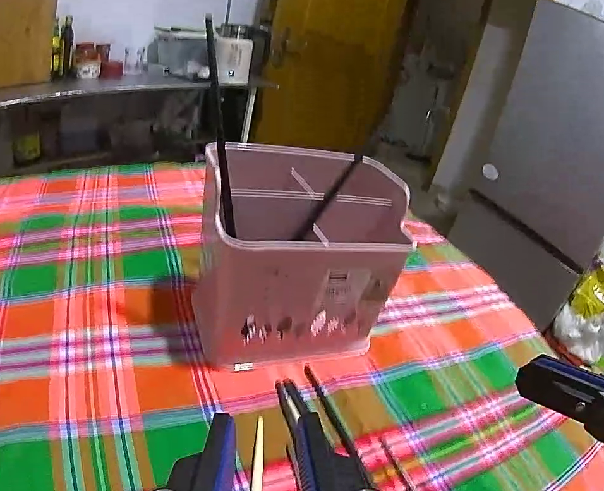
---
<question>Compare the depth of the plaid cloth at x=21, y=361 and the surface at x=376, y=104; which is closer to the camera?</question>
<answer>Going with the plaid cloth at x=21, y=361.</answer>
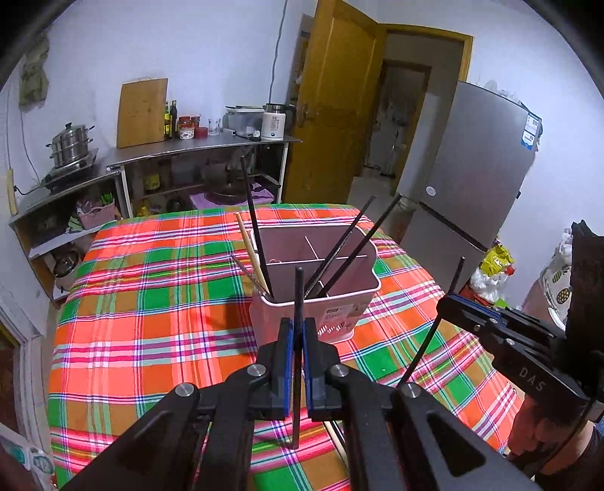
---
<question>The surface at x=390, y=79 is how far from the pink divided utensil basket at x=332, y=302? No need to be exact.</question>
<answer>394 centimeters or so.</answer>
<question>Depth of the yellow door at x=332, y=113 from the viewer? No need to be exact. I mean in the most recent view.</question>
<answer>Close to 151 centimeters.</answer>
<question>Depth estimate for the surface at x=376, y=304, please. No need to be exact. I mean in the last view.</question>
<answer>Around 39 centimeters.</answer>
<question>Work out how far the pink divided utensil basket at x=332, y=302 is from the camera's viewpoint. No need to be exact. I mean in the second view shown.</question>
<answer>The camera is 25 centimeters from the pink divided utensil basket at x=332, y=302.</answer>
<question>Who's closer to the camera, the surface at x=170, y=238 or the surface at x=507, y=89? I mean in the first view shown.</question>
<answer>Closer: the surface at x=170, y=238</answer>
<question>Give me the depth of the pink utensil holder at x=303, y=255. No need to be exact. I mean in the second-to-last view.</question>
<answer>Depth: 25 centimeters.</answer>
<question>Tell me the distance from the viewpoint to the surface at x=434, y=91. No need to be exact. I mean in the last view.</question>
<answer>It's about 189 centimeters away.</answer>
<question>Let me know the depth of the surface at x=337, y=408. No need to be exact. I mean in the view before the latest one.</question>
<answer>Estimated at 27 centimeters.</answer>
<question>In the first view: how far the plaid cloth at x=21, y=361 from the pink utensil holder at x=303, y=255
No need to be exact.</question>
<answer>The distance is about 22 centimeters.</answer>
